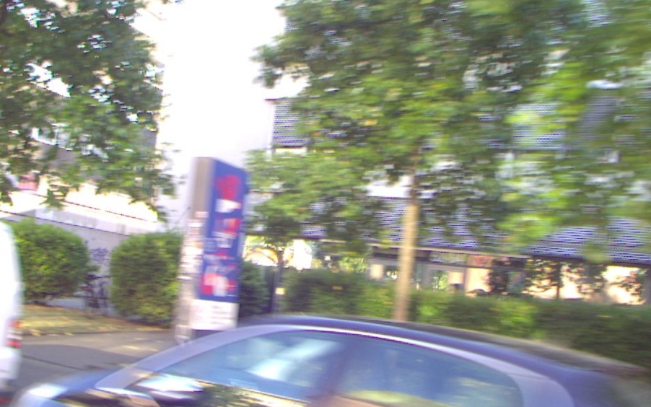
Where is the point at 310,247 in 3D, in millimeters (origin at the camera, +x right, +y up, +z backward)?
(-467, -1306, -21475)

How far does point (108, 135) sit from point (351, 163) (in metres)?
4.68

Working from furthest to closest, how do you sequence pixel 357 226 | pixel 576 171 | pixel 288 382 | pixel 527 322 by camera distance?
pixel 357 226 → pixel 527 322 → pixel 576 171 → pixel 288 382

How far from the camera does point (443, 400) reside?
13.1 ft

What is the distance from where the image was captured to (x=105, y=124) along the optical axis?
12943 mm

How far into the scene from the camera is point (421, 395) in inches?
164

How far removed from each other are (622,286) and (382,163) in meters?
8.87

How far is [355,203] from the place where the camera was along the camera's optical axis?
12.0 metres

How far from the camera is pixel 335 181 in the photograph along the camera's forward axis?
11.1 m

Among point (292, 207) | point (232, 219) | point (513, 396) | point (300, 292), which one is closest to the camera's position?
point (513, 396)

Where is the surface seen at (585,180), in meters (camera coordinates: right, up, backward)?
(3.02, 0.23, -8.76)

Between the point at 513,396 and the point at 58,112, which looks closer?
the point at 513,396

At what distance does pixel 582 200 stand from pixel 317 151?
4762 mm

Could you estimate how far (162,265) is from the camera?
16.0 metres

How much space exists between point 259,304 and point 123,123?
23.8ft

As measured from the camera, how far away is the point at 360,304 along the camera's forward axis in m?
13.9

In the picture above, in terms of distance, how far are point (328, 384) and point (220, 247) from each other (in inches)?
281

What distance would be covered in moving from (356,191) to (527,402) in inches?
348

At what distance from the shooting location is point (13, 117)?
1322cm

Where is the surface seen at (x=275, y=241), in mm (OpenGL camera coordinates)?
(-912, -658, -12765)

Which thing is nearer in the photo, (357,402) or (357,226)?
(357,402)

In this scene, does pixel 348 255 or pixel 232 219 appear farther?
pixel 348 255

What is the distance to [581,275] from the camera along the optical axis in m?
18.3
